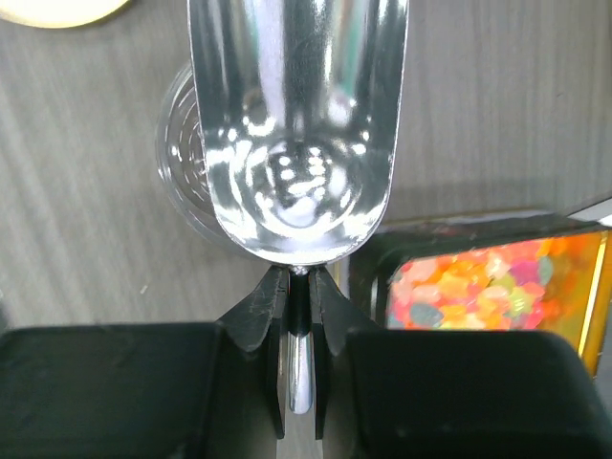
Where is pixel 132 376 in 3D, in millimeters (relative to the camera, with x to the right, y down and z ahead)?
(-15, 13, 32)

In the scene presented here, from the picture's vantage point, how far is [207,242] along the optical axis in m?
0.19

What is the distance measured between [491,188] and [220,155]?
19.9cm

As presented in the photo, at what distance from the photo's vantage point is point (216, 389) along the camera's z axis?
1.66 inches

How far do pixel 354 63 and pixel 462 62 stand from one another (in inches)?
5.66

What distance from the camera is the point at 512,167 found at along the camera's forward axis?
0.25 metres

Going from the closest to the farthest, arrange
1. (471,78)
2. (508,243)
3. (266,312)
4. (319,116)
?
1. (266,312)
2. (319,116)
3. (508,243)
4. (471,78)

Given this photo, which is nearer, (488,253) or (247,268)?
(247,268)

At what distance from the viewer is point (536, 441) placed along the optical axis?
2.9cm

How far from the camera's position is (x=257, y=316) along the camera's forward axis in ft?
0.30

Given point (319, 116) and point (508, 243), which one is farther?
point (508, 243)

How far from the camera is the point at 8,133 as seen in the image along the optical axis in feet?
0.50

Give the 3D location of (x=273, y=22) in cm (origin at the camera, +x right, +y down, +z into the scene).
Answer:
(-0.9, -5.7, 10.2)

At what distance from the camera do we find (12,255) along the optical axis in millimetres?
162

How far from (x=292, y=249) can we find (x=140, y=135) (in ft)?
0.31

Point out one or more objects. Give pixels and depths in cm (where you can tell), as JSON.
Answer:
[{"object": "metal scoop", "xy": [298, 115], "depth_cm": 11.6}, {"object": "clear cup", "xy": [180, 163]}]

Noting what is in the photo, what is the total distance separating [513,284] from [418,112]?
140mm

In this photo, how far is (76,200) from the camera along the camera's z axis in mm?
166
